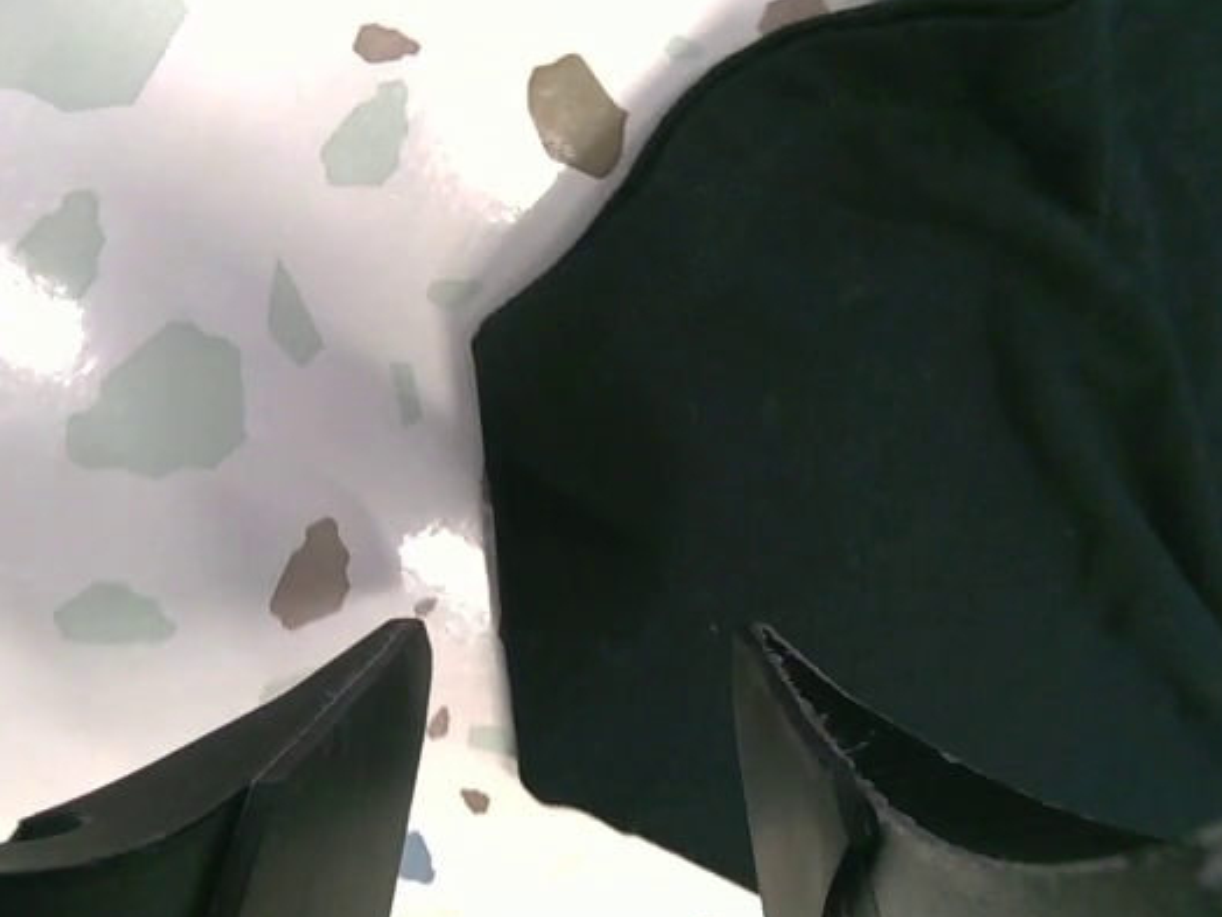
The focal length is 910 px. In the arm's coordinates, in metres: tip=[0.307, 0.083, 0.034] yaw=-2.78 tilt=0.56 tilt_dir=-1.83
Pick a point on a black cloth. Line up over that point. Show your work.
Black cloth: pixel (943, 362)
Where the gripper would land: (537, 573)
Offset right in the image ≈ 0.085 m
Offset up in the image ≈ 0.033 m
Image right, in the arm's axes = (cos(yaw), sin(yaw)) = (cos(-2.78), sin(-2.78)) = (-0.935, -0.354)
Image up, in the arm's axes = (-sin(yaw), cos(yaw)) = (0.354, -0.935)
Move = offset right × image right + offset up × image up = 0.085 × (-0.935, -0.354) + 0.033 × (0.354, -0.935) = (-0.068, -0.061) m
Target = tip + move = (0.307, 0.083) + (-0.068, -0.061) = (0.239, 0.022) m
Length of the move = √((-0.068)² + (-0.061)²) = 0.091 m
Already lined up (within 0.02 m)? 0.091 ≥ 0.02, so no
